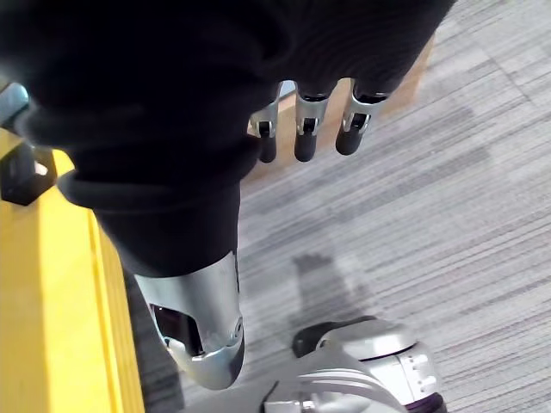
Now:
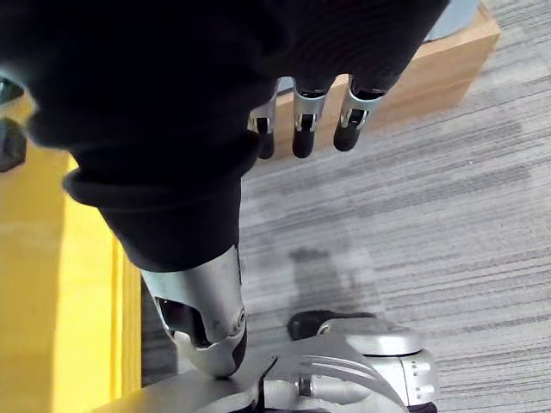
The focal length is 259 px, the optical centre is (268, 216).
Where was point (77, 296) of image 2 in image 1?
[69, 360]
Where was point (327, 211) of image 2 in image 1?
[309, 222]
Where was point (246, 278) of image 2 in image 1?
[242, 304]
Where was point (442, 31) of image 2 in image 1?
hidden
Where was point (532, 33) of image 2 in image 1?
[466, 24]
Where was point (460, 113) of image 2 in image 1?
[413, 108]
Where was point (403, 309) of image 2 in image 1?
[400, 305]
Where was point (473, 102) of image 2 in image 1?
[424, 97]
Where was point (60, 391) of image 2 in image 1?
out of view
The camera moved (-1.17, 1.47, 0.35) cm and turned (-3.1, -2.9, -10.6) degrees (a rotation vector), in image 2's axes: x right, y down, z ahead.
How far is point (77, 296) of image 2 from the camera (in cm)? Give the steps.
Same point in image 1: (69, 360)
Lens distortion: small
Without the rotation = (69, 360) rotated by (3.1, 2.9, 10.6) degrees = (73, 302)
Disparity in y = 302 - 296 = 6 px, too small to triangulate
Depth: about 49.1 cm
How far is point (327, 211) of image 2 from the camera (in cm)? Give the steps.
Same point in image 1: (309, 222)
Lens distortion: small
Without the rotation = (309, 222) rotated by (3.1, 2.9, 10.6) degrees = (322, 217)
Disparity in y = 217 - 211 = 6 px, too small to triangulate
Depth: about 62.8 cm
